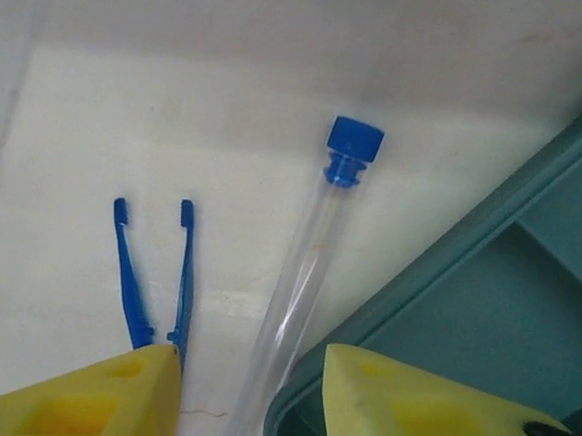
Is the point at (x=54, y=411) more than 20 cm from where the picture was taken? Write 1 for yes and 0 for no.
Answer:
0
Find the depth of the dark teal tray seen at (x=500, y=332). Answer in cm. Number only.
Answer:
16.8
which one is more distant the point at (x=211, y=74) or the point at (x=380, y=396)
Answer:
point at (x=211, y=74)
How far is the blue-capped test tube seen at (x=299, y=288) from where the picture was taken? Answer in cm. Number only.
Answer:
17.5
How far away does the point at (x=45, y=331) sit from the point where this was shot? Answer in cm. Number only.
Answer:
19.3
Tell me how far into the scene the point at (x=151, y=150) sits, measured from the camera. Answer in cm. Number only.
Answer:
16.9
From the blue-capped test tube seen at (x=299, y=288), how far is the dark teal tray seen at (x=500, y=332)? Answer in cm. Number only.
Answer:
6.6
